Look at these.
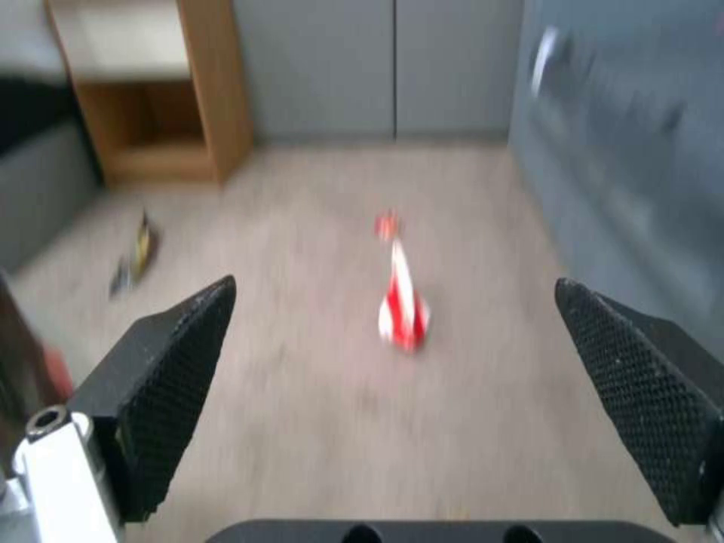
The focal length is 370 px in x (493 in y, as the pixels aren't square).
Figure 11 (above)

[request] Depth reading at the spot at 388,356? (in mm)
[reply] 655 millimeters
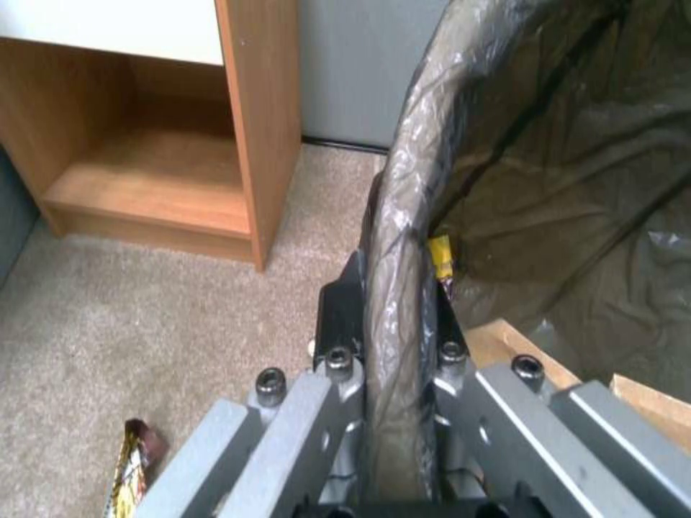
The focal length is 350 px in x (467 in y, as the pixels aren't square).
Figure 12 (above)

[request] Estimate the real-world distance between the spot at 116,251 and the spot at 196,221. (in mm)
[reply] 168 millimeters
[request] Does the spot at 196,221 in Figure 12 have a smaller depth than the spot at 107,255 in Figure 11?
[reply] yes
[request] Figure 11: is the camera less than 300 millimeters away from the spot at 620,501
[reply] no
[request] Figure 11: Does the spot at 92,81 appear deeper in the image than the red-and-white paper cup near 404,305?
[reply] yes
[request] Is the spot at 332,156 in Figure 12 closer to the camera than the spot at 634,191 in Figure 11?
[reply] no
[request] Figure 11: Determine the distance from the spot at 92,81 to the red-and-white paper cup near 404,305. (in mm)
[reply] 1128 millimeters
